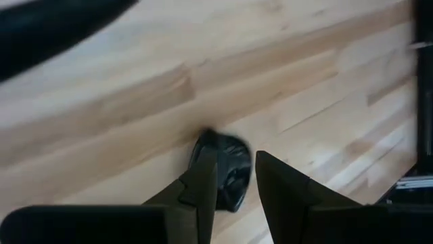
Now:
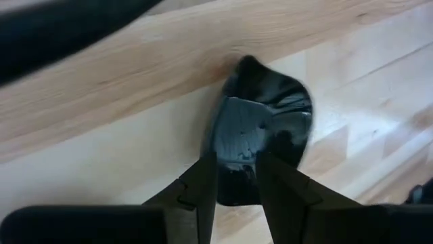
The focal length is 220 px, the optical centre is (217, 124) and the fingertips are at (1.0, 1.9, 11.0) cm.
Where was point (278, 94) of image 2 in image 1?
[226, 145]
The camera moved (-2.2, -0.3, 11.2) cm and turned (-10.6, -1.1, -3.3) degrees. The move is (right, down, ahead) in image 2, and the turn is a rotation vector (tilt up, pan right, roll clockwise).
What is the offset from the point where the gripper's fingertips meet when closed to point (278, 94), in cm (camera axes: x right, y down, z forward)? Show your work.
In image 1: (226, 145)
Lens distortion: small
With the camera's turn undone = (226, 145) rotated by (10.6, 1.1, 3.3) degrees = (230, 105)
Parallax in x = 230 − 278 = -48 px
Pixels from centre = 230 − 217 = 13 px
Depth = (focal length × move right − pixels from centre × move ahead) / parallax = (220 × (-2.2) − 13 × 11.2) / (-48) = (-484 − 145.6) / (-48) = -629.6 / (-48) = 13.1 cm
Right of the camera = (x − centre x) × depth / focal length = (278 − 217) × 13.1 / 220 = 3.6 cm
Down from the camera = (y − centre y) × depth / focal length = (94 − 124) × 13.1 / 220 = -1.8 cm
Offset = (right, down, depth) − fingertips = (3.6, -1.8, 13.1) − (1.0, 1.9, 11.0) = (2.6, -3.7, 2.1) cm
Would the fingertips close on that exact spot? no
